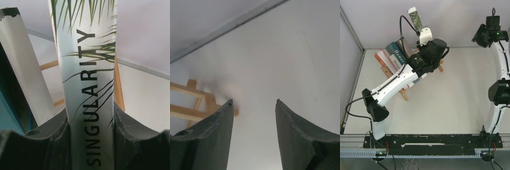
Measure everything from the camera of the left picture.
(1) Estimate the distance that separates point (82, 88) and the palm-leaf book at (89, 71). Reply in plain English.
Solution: Straight-line distance, point (82, 88) to the palm-leaf book at (89, 71): 11 millimetres.
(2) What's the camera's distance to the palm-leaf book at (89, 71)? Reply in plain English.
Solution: Measured from the camera, the palm-leaf book at (89, 71) is 85 millimetres away.
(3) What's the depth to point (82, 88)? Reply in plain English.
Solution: From the viewpoint of this photo, point (82, 88) is 89 millimetres away.
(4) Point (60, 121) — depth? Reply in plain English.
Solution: From the viewpoint of this photo, point (60, 121) is 94 millimetres away.
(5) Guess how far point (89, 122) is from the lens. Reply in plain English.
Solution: In this image, the depth of point (89, 122) is roughly 95 millimetres.
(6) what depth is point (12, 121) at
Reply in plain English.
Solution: The depth of point (12, 121) is 254 millimetres.
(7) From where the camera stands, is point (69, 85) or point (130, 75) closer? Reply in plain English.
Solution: Between point (69, 85) and point (130, 75), the one closer to the camera is point (69, 85).
